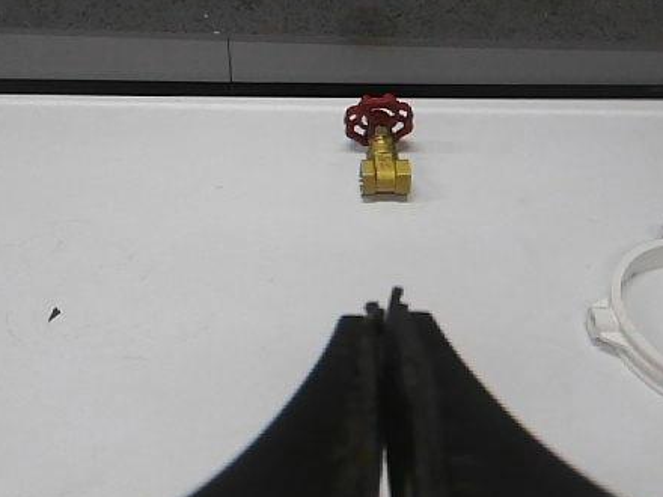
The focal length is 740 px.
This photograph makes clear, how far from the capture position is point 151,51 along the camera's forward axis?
1.929 feet

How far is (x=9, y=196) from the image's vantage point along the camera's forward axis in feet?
1.681

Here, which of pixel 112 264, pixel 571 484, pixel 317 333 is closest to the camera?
pixel 571 484

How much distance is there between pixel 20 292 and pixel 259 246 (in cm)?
14.1

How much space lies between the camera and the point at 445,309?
1.461ft

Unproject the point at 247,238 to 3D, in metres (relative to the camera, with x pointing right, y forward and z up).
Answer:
(-0.054, 0.487, 0.007)

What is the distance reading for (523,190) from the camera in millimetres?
530

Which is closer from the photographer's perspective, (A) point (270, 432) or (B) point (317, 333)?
(A) point (270, 432)

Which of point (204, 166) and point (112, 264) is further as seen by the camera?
point (204, 166)

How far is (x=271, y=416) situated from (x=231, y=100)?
305 mm

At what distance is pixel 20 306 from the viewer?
441mm

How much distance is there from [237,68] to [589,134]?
0.292m

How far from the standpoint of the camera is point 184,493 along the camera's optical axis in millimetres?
360

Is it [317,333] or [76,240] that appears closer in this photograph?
[317,333]

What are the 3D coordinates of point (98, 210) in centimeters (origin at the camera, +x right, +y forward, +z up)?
(-15.4, 50.4, 2.6)

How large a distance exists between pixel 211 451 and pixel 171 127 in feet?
0.941

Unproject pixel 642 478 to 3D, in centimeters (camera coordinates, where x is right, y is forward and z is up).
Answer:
(15.3, 36.5, -11.2)

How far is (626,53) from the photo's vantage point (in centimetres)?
59.8

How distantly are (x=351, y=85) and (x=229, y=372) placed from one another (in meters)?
0.300

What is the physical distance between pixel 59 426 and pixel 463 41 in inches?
15.70

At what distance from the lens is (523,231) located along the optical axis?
0.498m

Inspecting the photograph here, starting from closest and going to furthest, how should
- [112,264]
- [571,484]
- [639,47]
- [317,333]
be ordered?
1. [571,484]
2. [317,333]
3. [112,264]
4. [639,47]

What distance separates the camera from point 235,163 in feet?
1.793
